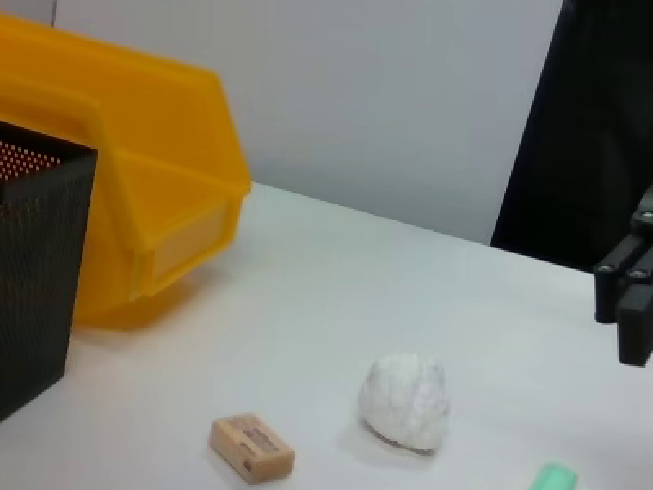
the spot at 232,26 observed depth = 806 millimeters
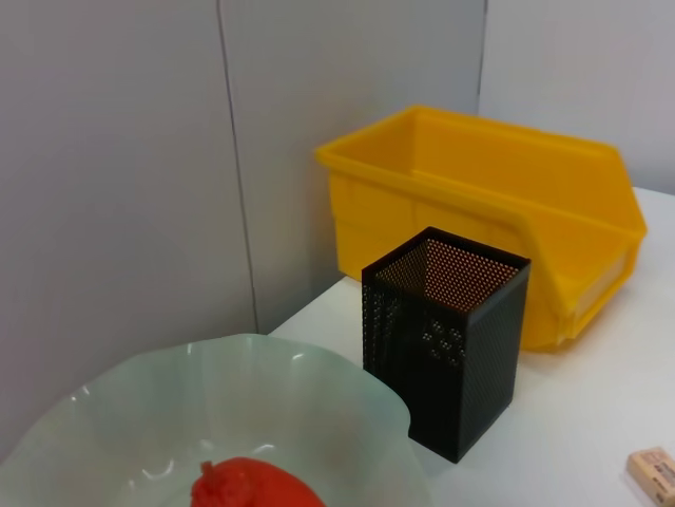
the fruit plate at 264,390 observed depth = 397 millimeters
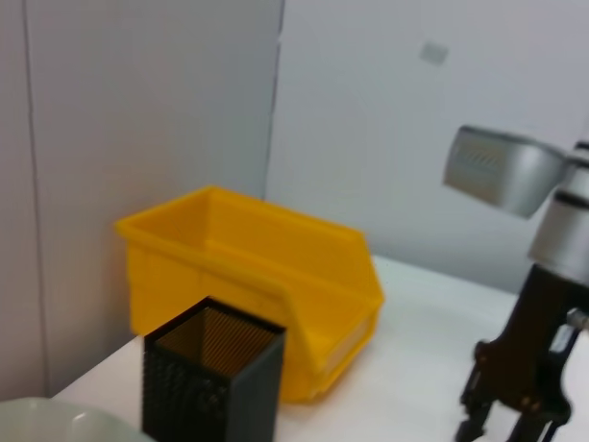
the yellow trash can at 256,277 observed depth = 455 millimeters
